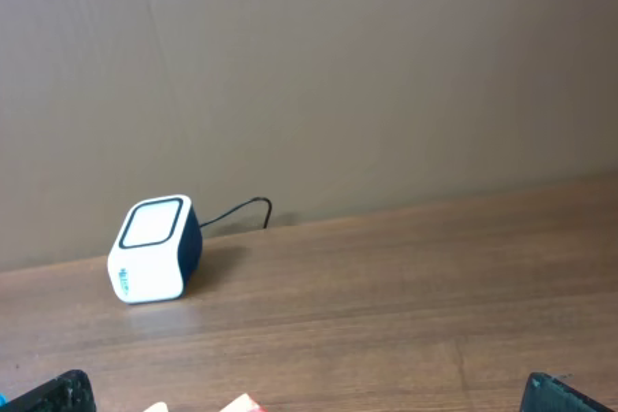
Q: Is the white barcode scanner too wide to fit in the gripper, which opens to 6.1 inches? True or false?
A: False.
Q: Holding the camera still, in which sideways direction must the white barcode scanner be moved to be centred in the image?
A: right
